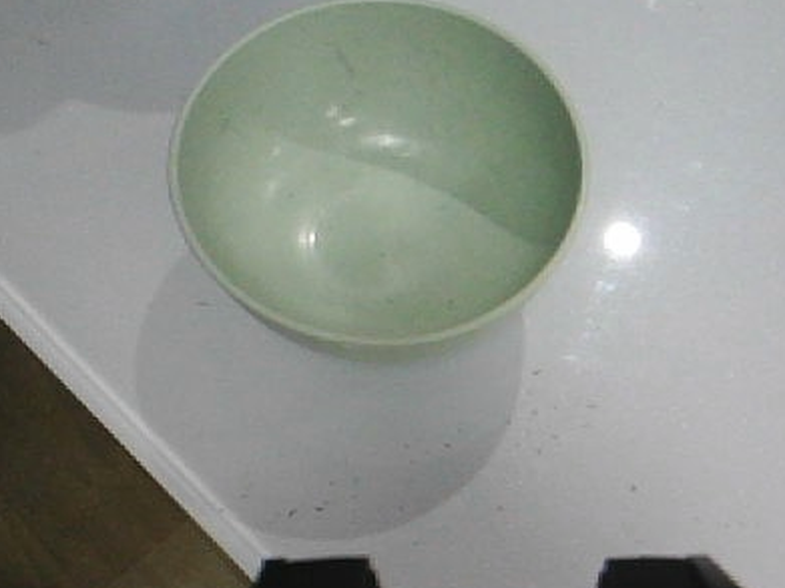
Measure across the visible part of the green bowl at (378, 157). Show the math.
Physical span ≈ 12.7 cm
Edges: (171, 173), (581, 173)
Apparent span = 581 - 171 = 410 px
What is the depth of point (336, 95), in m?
0.358
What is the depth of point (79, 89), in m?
0.394
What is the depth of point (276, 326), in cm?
30.0
